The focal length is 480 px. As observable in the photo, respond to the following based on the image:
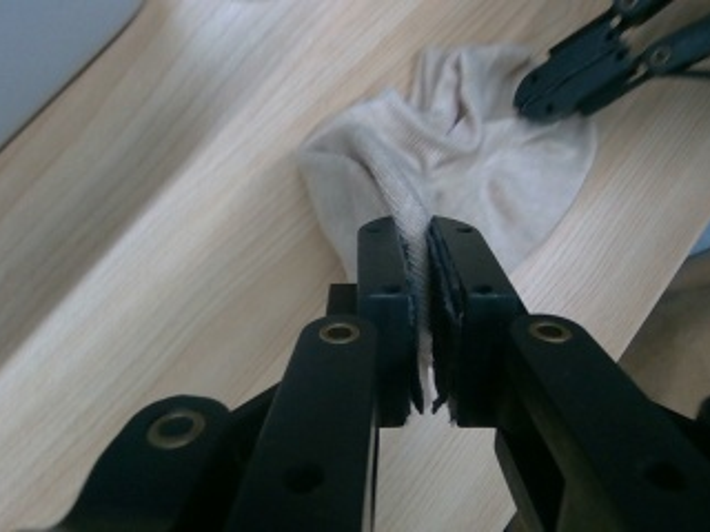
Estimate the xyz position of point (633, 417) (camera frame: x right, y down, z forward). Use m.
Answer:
(0.034, 0.018, 0.056)

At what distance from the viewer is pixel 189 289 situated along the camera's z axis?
16.8 cm

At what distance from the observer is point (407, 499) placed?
176 mm

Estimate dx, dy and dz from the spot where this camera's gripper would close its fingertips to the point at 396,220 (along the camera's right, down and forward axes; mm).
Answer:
(1, -7, 20)

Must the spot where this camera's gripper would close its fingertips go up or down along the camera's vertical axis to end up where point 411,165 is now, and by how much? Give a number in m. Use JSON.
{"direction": "up", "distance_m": 0.033}

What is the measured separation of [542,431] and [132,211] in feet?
0.490

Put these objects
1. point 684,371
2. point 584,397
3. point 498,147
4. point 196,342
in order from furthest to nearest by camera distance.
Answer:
point 684,371 → point 498,147 → point 196,342 → point 584,397

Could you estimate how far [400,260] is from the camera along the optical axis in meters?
0.097

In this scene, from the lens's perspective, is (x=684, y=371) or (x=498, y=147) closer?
(x=498, y=147)

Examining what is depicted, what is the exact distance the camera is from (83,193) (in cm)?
16.4

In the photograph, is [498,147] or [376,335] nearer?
[376,335]

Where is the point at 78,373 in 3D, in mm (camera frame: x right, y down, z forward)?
(-89, 35, 160)

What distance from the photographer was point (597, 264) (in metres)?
0.196

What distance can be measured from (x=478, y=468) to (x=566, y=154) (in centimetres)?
13.1

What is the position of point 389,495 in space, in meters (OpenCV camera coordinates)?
(0.013, 0.084, 0.175)

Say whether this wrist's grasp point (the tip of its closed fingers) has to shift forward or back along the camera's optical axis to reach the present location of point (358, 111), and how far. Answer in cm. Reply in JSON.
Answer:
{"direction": "forward", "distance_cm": 7.0}

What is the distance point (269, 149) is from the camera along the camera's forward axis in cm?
17.6

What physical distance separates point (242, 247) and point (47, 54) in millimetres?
81

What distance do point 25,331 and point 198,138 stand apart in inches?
3.30

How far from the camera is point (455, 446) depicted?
0.180m

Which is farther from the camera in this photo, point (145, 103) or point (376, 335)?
point (145, 103)

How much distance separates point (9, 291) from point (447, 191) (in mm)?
152

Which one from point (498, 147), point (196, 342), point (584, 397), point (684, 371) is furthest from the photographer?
point (684, 371)

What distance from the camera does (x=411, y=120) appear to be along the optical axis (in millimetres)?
179

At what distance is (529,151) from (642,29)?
80 millimetres

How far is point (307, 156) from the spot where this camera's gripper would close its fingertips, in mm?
77

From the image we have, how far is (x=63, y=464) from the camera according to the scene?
157mm
